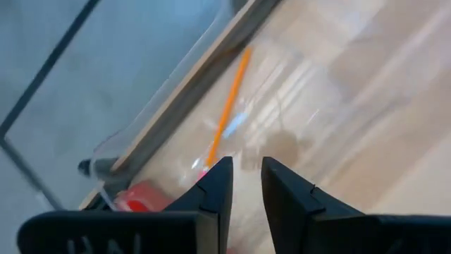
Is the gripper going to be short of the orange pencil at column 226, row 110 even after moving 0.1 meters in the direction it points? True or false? true
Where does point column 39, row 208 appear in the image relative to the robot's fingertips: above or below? below
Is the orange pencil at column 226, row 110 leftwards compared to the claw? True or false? true
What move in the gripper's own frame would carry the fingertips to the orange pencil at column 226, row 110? left by 0.012 meters / down by 0.023 meters / forward by 0.189 meters
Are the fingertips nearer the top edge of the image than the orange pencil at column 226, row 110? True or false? false
